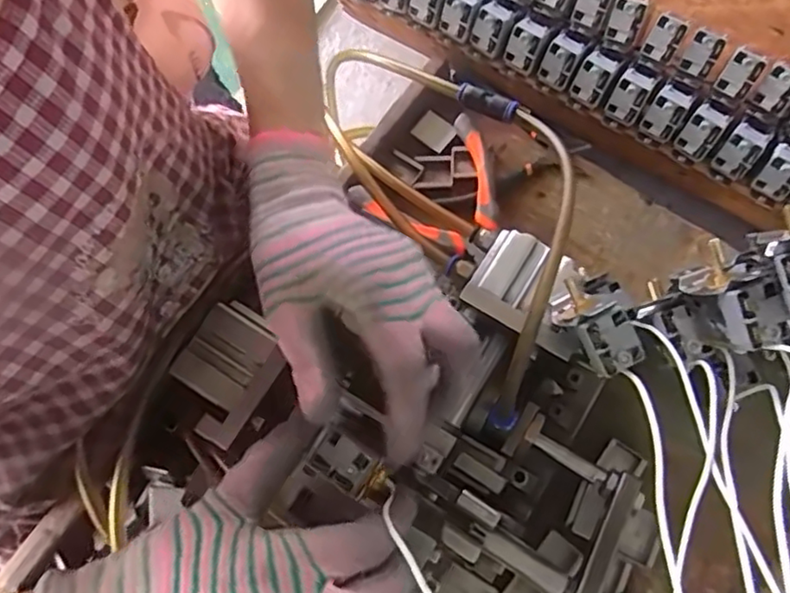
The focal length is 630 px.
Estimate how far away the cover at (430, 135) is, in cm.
48.9
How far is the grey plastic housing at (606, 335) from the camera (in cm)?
31.2
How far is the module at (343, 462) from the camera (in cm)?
32.1
